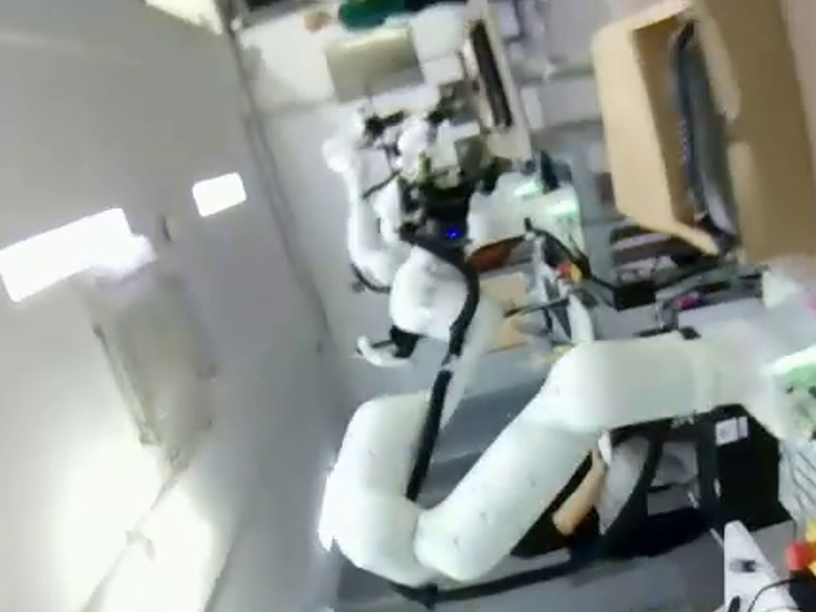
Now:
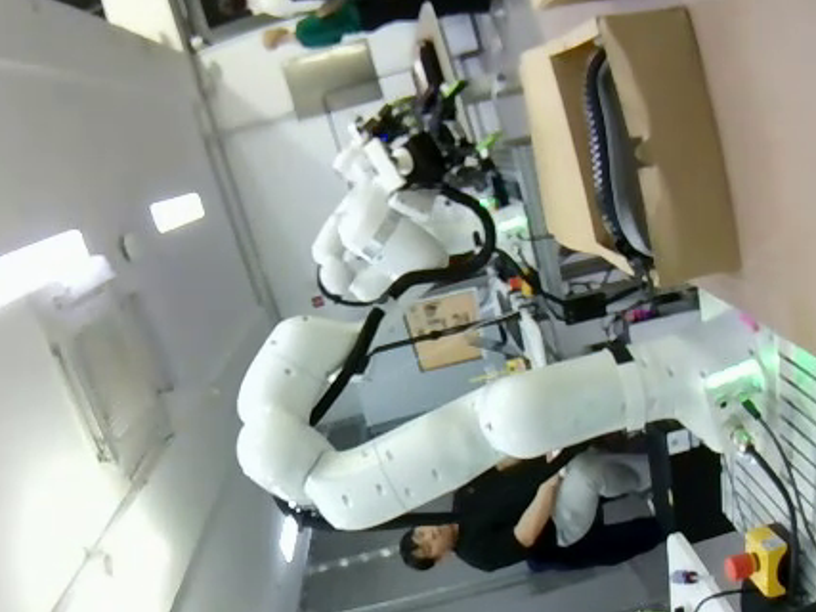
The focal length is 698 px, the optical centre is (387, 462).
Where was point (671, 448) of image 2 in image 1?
[719, 438]
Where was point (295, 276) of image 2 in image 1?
[336, 261]
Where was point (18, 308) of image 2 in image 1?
[60, 289]
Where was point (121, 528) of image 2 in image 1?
[163, 511]
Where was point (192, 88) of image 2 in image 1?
[231, 71]
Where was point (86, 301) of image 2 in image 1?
[129, 282]
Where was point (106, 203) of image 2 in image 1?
[148, 186]
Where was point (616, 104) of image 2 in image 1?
[704, 79]
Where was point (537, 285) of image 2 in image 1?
[588, 271]
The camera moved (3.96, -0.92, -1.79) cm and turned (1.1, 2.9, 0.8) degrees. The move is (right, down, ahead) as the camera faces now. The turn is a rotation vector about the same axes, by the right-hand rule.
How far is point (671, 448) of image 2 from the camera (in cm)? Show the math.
Same point in image 1: (719, 438)
Lens distortion: too large to triangulate
Estimated depth: about 220.1 cm
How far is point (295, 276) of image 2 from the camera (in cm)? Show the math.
Same point in image 1: (336, 261)
Lens distortion: small
Corrected for the turn = (336, 261) rotated by (-1.1, -2.9, -0.8) degrees = (298, 275)
Disparity in x = 298 - 295 = 3 px, too small to triangulate
Estimated depth: about 600.1 cm
